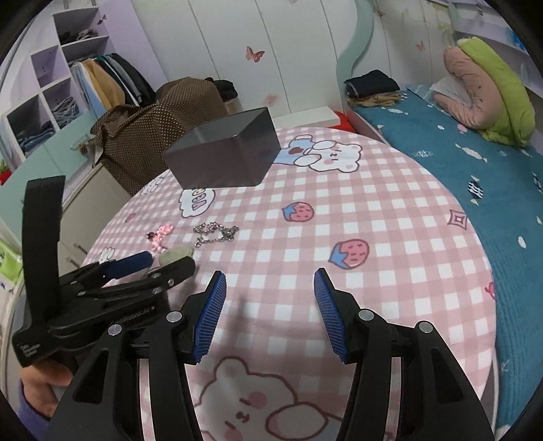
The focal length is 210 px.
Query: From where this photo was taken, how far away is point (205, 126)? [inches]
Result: About 11.6 inches.
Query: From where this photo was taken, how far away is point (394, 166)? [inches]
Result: About 7.9 inches.
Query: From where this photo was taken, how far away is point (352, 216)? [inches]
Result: About 6.9 inches.
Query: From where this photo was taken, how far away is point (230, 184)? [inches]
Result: About 10.5 inches.
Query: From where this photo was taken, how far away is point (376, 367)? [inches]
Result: About 1.9 inches.
